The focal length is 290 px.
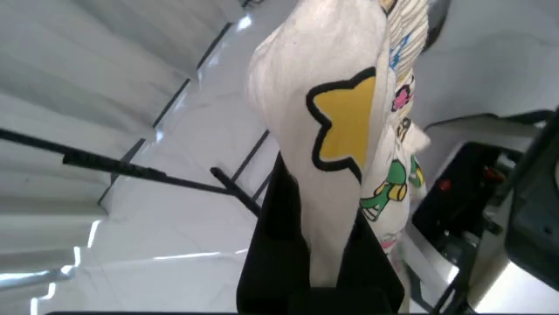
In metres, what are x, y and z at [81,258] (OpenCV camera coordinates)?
(-1.122, 0.567, 1.591)

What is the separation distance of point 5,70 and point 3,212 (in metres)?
0.59

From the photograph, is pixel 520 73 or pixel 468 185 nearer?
pixel 468 185

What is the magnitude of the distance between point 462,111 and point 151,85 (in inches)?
55.28

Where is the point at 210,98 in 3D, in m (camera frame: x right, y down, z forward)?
(-0.351, -0.316, 1.475)

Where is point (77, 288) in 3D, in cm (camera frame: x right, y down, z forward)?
(-111.7, 71.7, 154.9)

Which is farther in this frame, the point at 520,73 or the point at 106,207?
the point at 106,207

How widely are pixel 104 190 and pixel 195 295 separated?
83.5 cm

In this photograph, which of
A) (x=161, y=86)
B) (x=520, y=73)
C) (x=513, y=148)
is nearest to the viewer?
(x=513, y=148)

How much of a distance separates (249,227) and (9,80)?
104.8 centimetres

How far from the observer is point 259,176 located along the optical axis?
4.118ft

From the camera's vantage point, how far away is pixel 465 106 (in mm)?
984

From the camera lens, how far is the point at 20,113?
3.555ft

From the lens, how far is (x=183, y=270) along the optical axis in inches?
51.31

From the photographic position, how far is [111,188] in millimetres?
1610

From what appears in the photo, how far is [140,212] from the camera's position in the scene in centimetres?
149.5

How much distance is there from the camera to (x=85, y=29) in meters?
1.09

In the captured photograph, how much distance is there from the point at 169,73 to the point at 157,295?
109.9 cm

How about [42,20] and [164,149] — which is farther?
[164,149]

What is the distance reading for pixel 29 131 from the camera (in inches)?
45.82

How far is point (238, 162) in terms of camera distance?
1.32 metres

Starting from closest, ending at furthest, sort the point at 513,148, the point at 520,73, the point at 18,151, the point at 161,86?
the point at 513,148 → the point at 520,73 → the point at 18,151 → the point at 161,86

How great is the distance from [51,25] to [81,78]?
0.769ft
